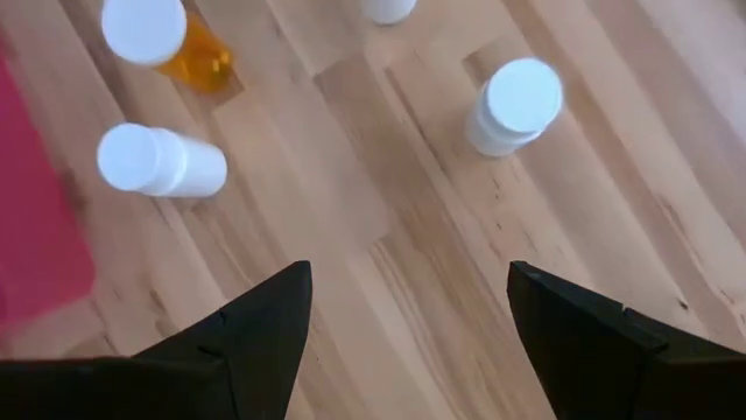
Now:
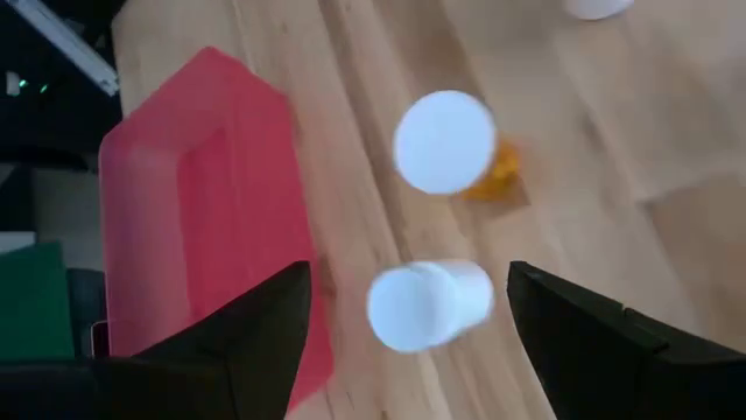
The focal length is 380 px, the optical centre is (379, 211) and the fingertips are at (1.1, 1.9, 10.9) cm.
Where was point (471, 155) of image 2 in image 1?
[169, 31]
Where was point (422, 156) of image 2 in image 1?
[126, 28]
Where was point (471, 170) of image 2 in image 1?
[169, 44]
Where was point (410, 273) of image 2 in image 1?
[139, 127]
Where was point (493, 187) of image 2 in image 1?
[212, 79]
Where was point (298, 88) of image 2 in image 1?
out of view
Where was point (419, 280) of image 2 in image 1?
[148, 134]
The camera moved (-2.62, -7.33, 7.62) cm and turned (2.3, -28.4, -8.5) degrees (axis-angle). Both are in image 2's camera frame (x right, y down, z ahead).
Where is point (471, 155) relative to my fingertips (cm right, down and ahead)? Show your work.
Same point in image 1: (169, 31)
Lens distortion: small
Without the rotation = (169, 31) rotated by (-2.3, 28.4, 8.5) degrees = (400, 56)
Disparity in y = 56 - 155 = -99 px
Pixels from centre = 56 - 211 = -155 px
Depth = (focal length * move down - pixels from centre * move ahead) / disparity = (380 * (-7.33) - (-155) * 7.62) / (-99) = (-2785.4 - (-1181.1)) / (-99) = -1604.3 / (-99) = 16.2 cm
Right of the camera = (x - centre x) * depth / focal length = (471 - 379) * 16.2 / 380 = 3.9 cm
Down from the camera = (y - centre y) * depth / focal length = (155 - 211) * 16.2 / 380 = -2.4 cm
From the fingertips = (right, down, depth) - fingertips = (3.9, -2.4, 16.2) - (1.1, 1.9, 10.9) = (2.8, -4.3, 5.3) cm
Between the fingers? no
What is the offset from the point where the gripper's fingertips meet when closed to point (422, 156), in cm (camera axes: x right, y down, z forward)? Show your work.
Same point in image 1: (126, 28)
Lens distortion: small
Without the rotation = (126, 28) rotated by (-2.3, 28.4, 8.5) degrees = (368, 56)
Disparity in y = 56 - 156 = -100 px
Pixels from centre = 56 - 211 = -155 px
Depth = (focal length * move down - pixels from centre * move ahead) / disparity = (380 * (-7.33) - (-155) * 7.62) / (-100) = (-2785.4 - (-1181.1)) / (-100) = -1604.3 / (-100) = 16.0 cm
Right of the camera = (x - centre x) * depth / focal length = (422 - 379) * 16.0 / 380 = 1.8 cm
Down from the camera = (y - centre y) * depth / focal length = (156 - 211) * 16.0 / 380 = -2.3 cm
From the fingertips = (right, down, depth) - fingertips = (1.8, -2.3, 16.0) - (1.1, 1.9, 10.9) = (0.7, -4.2, 5.1) cm
Between the fingers? no
